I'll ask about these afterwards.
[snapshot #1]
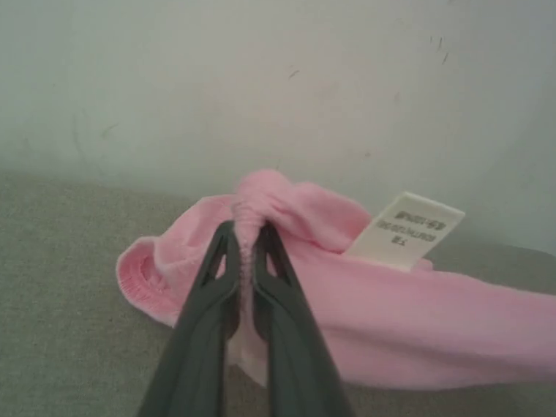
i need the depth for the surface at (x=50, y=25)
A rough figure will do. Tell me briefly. Maybe 13in.
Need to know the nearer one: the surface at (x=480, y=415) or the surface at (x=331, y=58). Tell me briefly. The surface at (x=480, y=415), by the look of it.
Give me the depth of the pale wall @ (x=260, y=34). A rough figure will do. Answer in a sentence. The pale wall @ (x=260, y=34) sits about 15in away.
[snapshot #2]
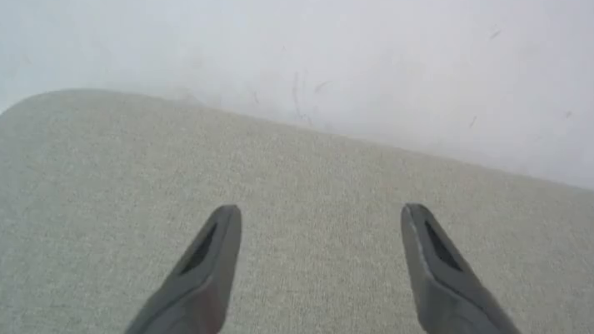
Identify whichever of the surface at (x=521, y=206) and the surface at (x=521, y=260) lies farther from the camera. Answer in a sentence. The surface at (x=521, y=206) is further away.
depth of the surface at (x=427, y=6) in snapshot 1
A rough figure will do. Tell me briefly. Roughly 15in from the viewpoint.
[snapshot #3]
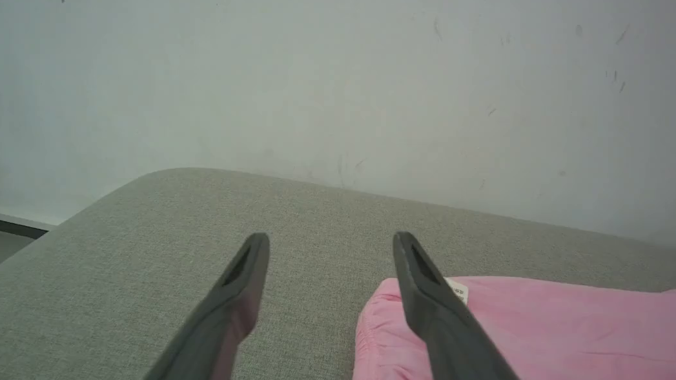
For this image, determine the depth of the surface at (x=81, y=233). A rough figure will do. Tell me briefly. 13in from the camera.
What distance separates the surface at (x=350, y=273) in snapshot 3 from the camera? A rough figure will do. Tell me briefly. Around 11in.
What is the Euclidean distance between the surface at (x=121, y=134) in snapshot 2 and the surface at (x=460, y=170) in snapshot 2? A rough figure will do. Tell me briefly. Around 15in, point to point.
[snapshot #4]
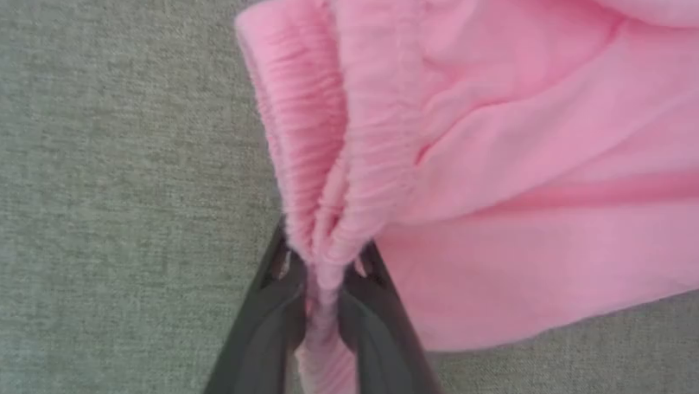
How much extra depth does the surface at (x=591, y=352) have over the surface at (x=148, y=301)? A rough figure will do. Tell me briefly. About 2in further away.
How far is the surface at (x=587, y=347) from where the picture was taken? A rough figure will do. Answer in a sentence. Its depth is about 7in.
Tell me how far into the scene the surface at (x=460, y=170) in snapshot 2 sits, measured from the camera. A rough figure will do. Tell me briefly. Looks like 18in.
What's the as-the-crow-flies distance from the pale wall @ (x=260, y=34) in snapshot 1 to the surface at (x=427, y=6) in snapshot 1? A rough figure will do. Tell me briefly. Around 7in, point to point.
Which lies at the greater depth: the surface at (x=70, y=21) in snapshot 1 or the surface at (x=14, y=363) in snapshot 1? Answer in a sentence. It's the surface at (x=70, y=21) in snapshot 1.
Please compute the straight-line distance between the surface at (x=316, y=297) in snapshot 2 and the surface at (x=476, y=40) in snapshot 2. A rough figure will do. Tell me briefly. About 15in, straight-line.
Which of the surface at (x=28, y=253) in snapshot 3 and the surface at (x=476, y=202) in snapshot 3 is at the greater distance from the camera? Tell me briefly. Farther: the surface at (x=476, y=202) in snapshot 3
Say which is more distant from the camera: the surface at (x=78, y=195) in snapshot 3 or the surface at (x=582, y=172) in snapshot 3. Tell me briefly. The surface at (x=78, y=195) in snapshot 3.
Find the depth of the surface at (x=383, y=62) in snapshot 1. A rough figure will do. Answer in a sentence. I'd say 17in.
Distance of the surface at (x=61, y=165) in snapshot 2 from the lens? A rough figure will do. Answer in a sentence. I'd estimate 15in.
